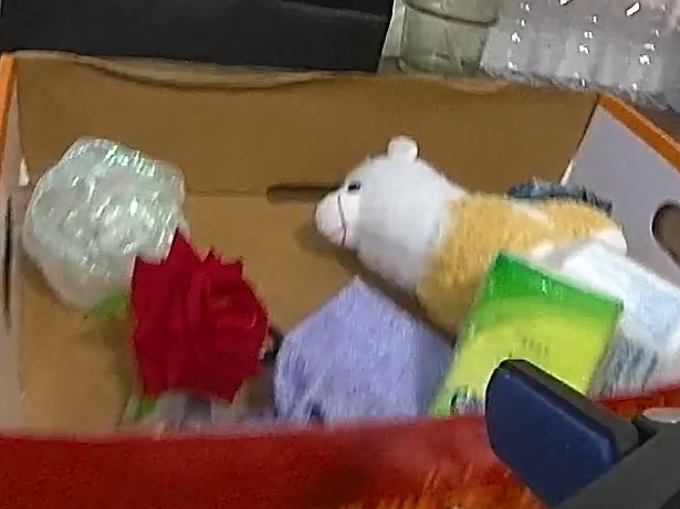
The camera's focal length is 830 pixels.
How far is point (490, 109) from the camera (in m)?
0.429
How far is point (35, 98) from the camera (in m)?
0.380
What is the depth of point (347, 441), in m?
0.196
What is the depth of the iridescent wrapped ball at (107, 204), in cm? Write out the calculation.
Real size: about 6.3 cm
Opposite edges: (48, 286), (145, 154)
Size in pixels = sqrt((145 - 48)^2 + (286 - 154)^2) = 164 px
Depth = focal length * real size / size in pixels = 830 * 6.3 / 164 = 31.9 cm
